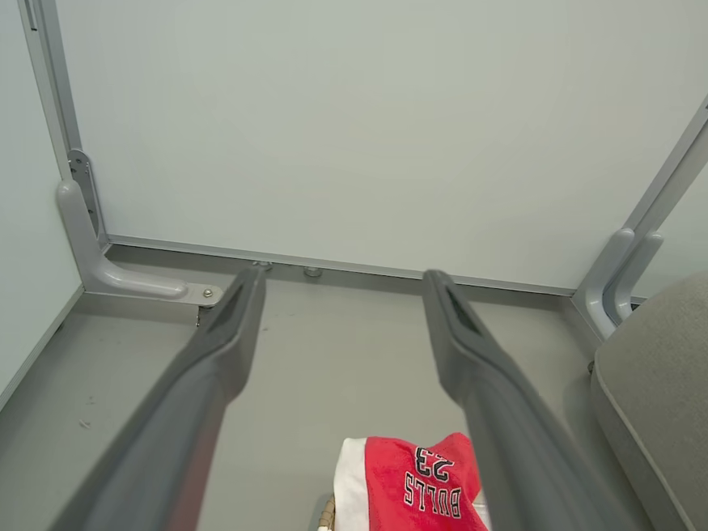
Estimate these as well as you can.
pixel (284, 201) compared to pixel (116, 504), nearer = pixel (116, 504)
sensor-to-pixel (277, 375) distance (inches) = 26.0
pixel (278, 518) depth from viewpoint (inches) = 18.9
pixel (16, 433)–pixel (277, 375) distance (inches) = 15.1
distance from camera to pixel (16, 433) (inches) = 19.4
